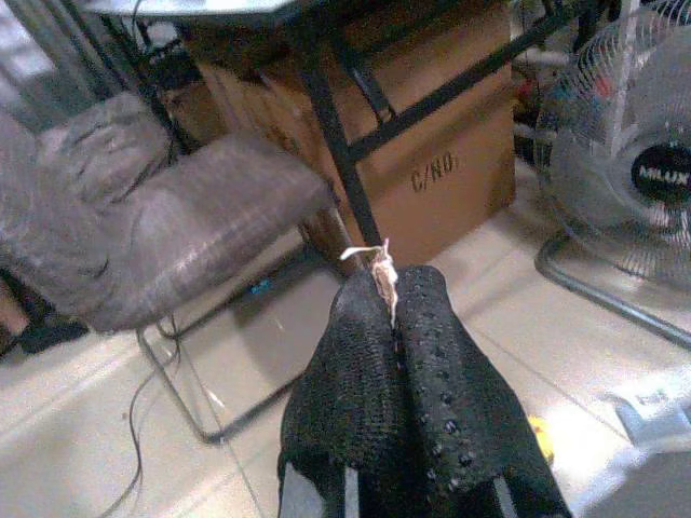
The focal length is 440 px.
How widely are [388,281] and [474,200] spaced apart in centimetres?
109.1

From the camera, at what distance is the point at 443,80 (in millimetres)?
889

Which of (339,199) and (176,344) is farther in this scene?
(176,344)

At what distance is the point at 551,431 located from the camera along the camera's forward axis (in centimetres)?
76.0

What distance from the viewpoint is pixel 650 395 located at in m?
0.764

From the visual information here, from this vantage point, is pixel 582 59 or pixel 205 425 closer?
pixel 582 59

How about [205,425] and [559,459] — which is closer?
[559,459]

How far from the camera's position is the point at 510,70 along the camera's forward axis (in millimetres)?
974

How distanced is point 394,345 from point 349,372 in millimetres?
11

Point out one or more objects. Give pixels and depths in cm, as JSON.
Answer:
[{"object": "thin whitish scrap", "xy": [381, 272], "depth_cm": 9.4}]

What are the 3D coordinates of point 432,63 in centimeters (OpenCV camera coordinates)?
(16.6, -38.5, 85.8)

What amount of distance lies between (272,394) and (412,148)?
2.037 feet

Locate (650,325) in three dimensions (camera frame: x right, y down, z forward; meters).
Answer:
(0.585, 0.128, 0.841)

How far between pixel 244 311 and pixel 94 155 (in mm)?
618

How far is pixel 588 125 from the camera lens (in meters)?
0.768

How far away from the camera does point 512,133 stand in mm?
1078

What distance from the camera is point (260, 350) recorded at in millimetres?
1102

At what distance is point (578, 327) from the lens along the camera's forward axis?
89.8 cm
